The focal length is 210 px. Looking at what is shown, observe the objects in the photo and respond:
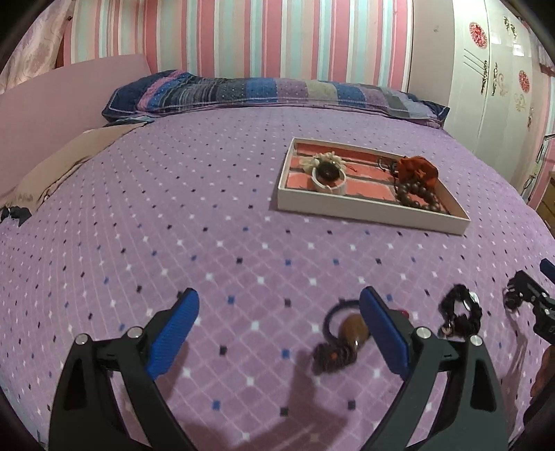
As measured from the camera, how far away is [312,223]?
28.0cm

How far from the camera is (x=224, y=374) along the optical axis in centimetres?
13.8

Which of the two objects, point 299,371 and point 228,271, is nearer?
point 299,371

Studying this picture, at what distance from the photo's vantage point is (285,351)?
155mm

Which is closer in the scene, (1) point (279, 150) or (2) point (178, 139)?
(1) point (279, 150)

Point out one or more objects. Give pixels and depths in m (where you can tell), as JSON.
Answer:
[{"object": "patchwork pillow", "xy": [264, 94], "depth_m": 0.951}, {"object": "black scrunchie", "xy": [461, 312]}, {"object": "white tray", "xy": [364, 212], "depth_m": 0.276}, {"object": "brown stone hair tie", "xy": [347, 333]}]

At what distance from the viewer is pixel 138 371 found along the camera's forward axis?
1.79 inches

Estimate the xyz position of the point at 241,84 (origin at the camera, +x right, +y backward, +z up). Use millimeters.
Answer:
(-199, -965, 778)

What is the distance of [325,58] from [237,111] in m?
1.046

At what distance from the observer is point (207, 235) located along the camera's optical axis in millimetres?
258

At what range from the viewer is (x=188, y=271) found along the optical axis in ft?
0.696

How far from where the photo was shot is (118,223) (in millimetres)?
268

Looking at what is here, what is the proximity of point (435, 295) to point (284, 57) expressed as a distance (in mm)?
1778

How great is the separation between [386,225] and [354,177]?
0.478ft

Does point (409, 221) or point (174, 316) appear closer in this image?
point (174, 316)

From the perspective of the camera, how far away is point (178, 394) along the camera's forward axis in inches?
4.68

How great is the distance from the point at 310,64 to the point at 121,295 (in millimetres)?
1818

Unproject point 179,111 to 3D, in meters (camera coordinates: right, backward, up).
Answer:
(-0.538, -0.956, 0.633)
